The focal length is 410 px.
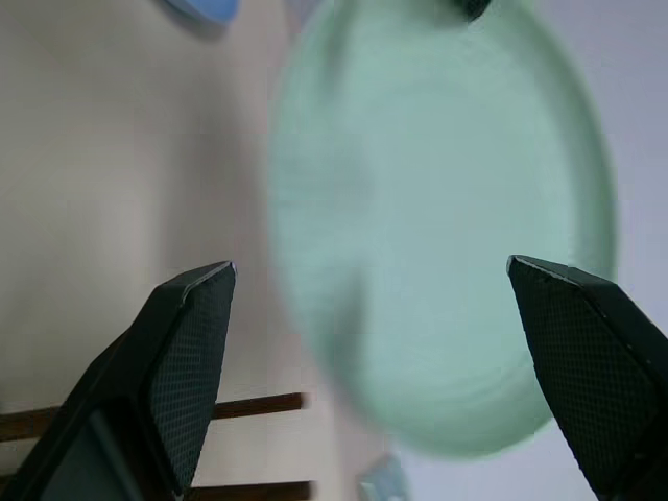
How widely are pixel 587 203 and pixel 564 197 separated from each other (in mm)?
13

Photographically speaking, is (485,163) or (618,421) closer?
(618,421)

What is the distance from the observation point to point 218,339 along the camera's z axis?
89 millimetres

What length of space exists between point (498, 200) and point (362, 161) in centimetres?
7.7

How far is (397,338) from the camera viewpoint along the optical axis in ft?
0.542

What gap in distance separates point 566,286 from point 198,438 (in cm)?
7.4

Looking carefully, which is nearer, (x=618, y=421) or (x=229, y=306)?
(x=618, y=421)

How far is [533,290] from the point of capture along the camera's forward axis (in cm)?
9.2

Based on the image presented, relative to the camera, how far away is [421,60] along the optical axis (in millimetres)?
178

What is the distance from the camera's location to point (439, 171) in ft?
0.604

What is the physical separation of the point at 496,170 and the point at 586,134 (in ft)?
0.193

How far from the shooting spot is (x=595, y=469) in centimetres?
7.0

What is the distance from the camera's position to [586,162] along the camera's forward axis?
0.216 meters

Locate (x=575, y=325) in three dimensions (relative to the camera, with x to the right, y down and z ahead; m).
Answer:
(0.045, 0.014, 0.075)

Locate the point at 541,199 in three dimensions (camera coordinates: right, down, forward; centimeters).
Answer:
(10.9, -2.6, 21.0)

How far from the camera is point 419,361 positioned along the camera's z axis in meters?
0.169

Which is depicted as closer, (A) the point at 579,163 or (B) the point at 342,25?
(B) the point at 342,25

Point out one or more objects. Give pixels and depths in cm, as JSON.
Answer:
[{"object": "green plate", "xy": [450, 230], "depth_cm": 18.3}]
